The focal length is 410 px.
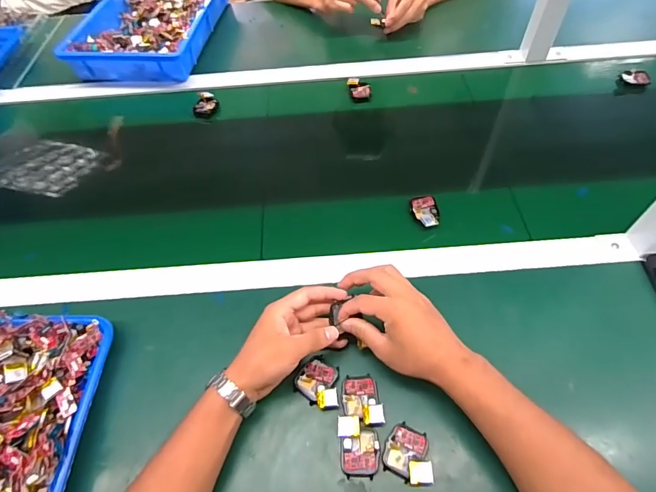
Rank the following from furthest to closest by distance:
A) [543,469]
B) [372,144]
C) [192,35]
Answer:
[372,144] → [192,35] → [543,469]

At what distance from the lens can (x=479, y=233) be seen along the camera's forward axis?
55.6cm

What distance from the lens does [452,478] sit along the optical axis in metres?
0.400

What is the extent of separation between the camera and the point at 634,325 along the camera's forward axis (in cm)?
46.8

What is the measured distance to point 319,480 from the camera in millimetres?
410

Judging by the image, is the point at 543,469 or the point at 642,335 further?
the point at 642,335

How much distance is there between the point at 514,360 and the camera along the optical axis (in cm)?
46.9

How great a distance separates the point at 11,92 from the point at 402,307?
2.718 feet

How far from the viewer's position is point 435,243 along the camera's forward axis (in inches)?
22.40

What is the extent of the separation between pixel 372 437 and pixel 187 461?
6.98 inches

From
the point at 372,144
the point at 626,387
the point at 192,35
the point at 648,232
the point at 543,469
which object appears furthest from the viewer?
the point at 372,144

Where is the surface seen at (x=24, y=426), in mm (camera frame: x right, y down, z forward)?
(-289, 172, 400)

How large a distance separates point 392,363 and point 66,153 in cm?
108.9

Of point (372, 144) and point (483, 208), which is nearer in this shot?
point (483, 208)

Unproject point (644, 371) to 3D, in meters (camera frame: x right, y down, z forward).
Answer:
(0.340, 0.134, 0.439)

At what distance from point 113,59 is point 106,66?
0.019m

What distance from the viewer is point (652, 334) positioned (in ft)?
1.507

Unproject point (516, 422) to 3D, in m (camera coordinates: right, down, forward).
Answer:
(0.164, 0.153, 0.359)

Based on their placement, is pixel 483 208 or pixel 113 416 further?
pixel 483 208

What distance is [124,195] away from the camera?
3.535ft

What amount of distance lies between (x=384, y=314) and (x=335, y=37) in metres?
0.689

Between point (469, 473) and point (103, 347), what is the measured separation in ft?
1.342

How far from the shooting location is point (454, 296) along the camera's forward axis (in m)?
0.516
